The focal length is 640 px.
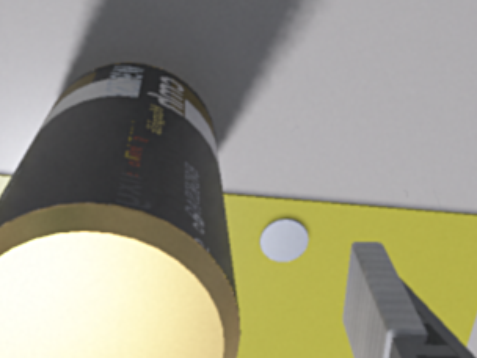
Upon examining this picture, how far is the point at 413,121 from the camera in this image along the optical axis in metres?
0.259

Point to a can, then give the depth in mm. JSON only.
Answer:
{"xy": [104, 270], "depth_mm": 132}

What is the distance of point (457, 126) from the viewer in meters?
0.262

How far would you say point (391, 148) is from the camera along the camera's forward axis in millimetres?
263

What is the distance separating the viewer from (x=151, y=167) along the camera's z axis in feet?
0.506

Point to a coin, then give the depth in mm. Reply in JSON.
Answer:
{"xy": [284, 239], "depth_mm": 273}

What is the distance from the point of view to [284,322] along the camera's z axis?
0.964 feet

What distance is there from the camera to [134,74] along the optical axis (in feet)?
0.717
